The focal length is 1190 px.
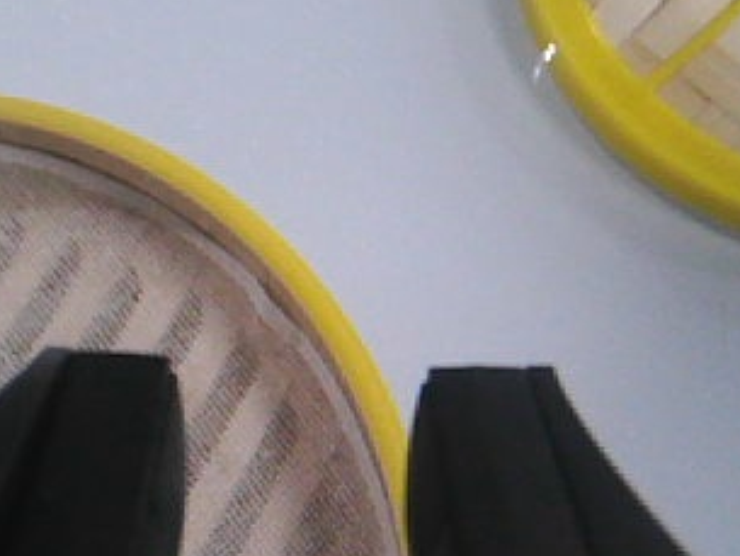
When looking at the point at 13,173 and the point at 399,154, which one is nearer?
the point at 13,173

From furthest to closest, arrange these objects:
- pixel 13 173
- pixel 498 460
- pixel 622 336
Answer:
pixel 622 336
pixel 13 173
pixel 498 460

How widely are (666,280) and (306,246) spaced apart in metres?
0.115

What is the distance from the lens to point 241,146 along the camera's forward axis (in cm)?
39.4

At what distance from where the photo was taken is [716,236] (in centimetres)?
39.5

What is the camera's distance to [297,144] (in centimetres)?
39.5

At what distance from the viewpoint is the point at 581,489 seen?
0.097m

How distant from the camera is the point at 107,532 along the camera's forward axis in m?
0.088

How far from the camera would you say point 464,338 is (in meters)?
0.378

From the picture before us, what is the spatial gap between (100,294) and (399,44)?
17.9cm

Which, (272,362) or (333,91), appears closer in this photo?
(272,362)

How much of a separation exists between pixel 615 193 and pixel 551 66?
49 millimetres

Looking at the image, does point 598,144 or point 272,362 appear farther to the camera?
point 598,144

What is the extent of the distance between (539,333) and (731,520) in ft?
0.249

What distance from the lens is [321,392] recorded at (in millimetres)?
270

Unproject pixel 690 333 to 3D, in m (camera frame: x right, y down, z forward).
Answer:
(0.100, 0.017, 0.384)

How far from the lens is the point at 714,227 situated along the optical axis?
1.299ft

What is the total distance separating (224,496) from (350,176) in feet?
0.479

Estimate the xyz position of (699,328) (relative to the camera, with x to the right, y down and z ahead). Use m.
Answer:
(0.103, 0.015, 0.385)

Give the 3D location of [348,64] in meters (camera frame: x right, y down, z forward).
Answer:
(-0.007, -0.074, 0.406)

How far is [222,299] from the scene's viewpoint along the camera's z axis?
0.910 ft

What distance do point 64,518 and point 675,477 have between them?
1.000 ft

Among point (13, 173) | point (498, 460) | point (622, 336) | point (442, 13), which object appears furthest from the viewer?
point (442, 13)
